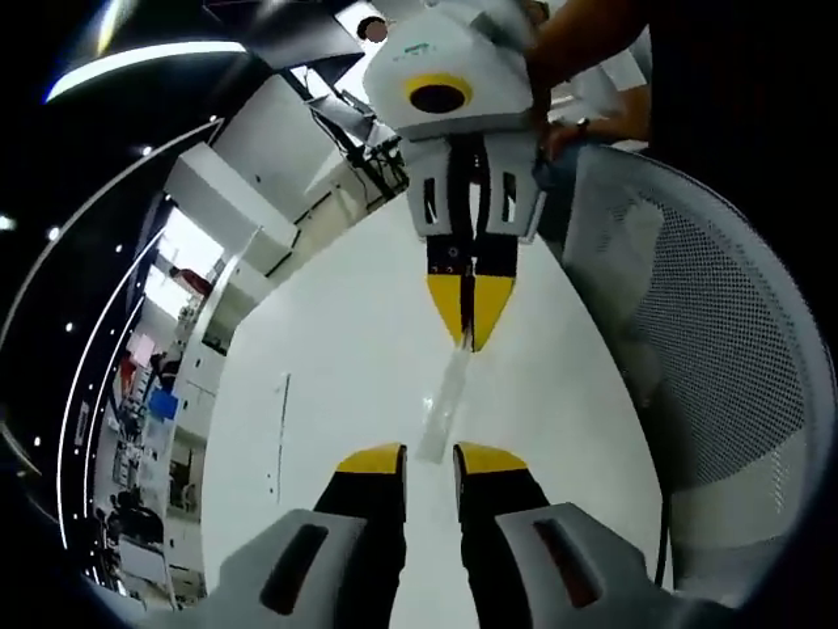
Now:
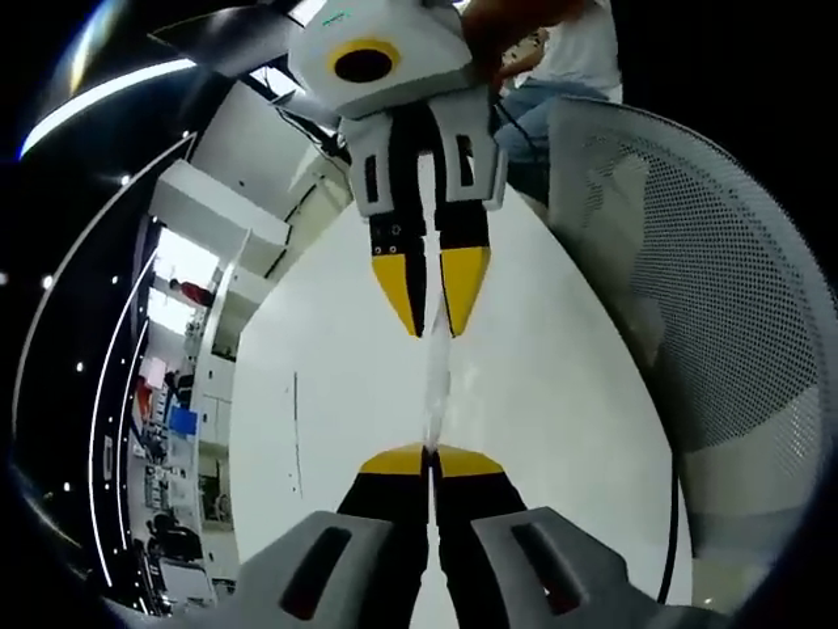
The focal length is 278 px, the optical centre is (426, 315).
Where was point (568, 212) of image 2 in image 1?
[581, 253]
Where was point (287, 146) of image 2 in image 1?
[311, 148]
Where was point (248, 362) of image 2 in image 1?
[240, 356]
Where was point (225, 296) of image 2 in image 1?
[224, 288]
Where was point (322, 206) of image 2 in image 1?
[334, 215]
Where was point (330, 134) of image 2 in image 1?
[357, 144]
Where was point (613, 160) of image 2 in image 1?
[627, 206]
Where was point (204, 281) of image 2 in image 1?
[205, 270]
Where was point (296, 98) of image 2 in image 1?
[329, 103]
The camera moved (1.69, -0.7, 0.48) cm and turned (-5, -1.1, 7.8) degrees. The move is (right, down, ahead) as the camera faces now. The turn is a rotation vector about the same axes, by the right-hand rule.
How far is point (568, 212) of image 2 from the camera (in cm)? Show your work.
Match in image 1: (581, 253)
Lens distortion: too large to triangulate
Estimated depth ≈ 27.1 cm
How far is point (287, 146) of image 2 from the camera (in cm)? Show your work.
Match in image 1: (311, 148)
Lens distortion: too large to triangulate
Estimated depth ≈ 369.4 cm
